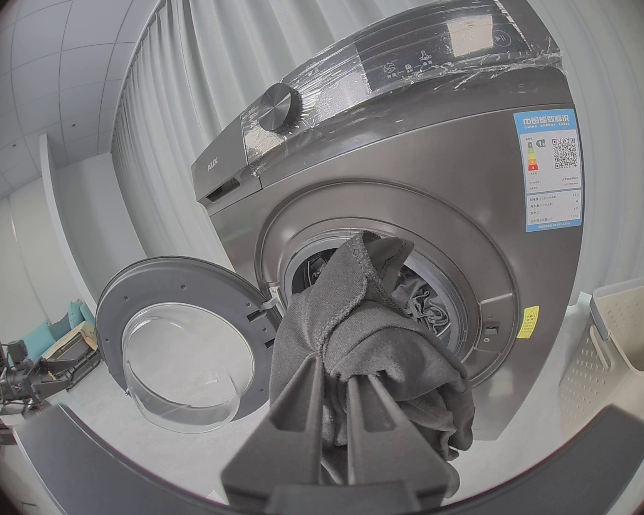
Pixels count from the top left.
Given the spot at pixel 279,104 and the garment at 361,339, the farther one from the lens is the spot at pixel 279,104.
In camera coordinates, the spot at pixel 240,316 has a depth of 15.1 in.
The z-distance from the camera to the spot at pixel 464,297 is 8.4 in.
